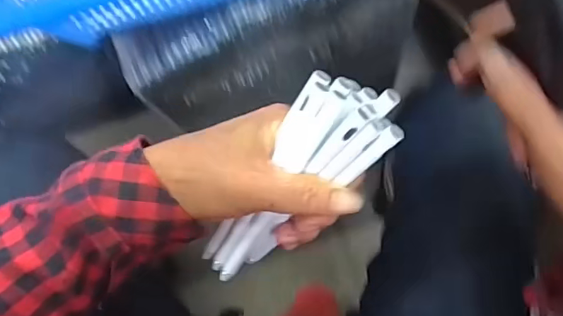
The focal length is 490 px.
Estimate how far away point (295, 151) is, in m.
0.263
